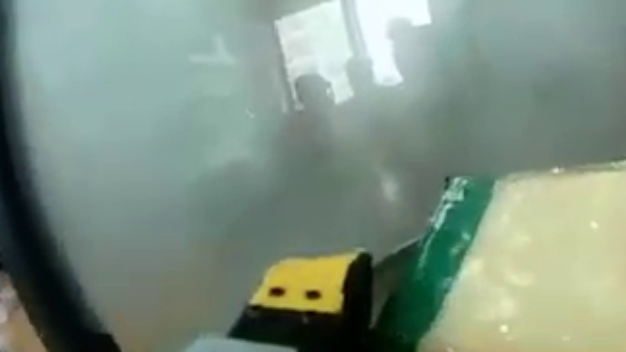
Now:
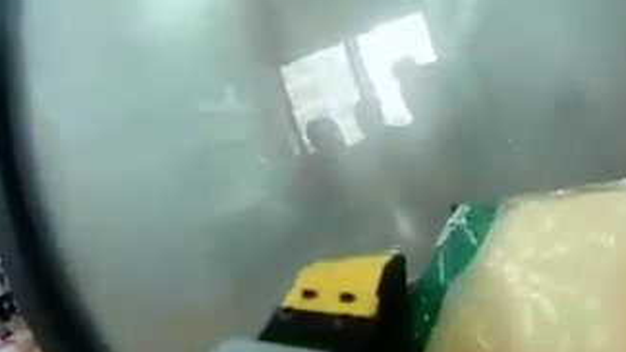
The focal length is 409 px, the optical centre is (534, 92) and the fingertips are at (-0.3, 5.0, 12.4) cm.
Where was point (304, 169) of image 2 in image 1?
[291, 125]
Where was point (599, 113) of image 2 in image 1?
[594, 90]
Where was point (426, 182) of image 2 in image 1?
[414, 147]
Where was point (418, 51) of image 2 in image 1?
[413, 13]
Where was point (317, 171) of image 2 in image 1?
[305, 128]
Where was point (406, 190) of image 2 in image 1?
[394, 153]
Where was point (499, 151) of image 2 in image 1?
[490, 120]
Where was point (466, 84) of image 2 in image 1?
[459, 49]
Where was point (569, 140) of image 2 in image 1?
[562, 115]
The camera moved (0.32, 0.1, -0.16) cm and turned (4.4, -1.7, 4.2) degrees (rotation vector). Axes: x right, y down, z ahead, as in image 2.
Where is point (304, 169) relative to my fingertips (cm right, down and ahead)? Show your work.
Match in image 1: (291, 125)
Lens distortion: too large to triangulate
Depth ≈ 24.8 cm
Right of the camera ≈ -16.0 cm
Down from the camera ≈ 5.3 cm
From the fingertips = (right, down, depth) - fingertips = (-16.0, 5.3, 24.8) - (-0.3, 5.0, 12.4) = (-15.7, 0.3, 12.4) cm
Would closing now pinch that exact spot? no
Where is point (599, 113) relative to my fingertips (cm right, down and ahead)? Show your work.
Match in image 1: (594, 90)
Lens distortion: small
With the camera's turn undone = (594, 90) rotated by (-4.4, 1.7, -4.2) degrees = (607, 117)
Disparity in x = 607 - 599 = 8 px, too small to triangulate
Depth ≈ 29.9 cm
Right of the camera = (x - centre x) * depth / focal length = (599 - 534) * 29.9 / 409 = 4.8 cm
Down from the camera = (y - centre y) * depth / focal length = (113 - 92) * 29.9 / 409 = 1.5 cm
From the fingertips = (right, down, depth) - fingertips = (4.8, 1.5, 29.9) - (-0.3, 5.0, 12.4) = (5.1, -3.5, 17.5) cm
Would closing now pinch that exact spot? no
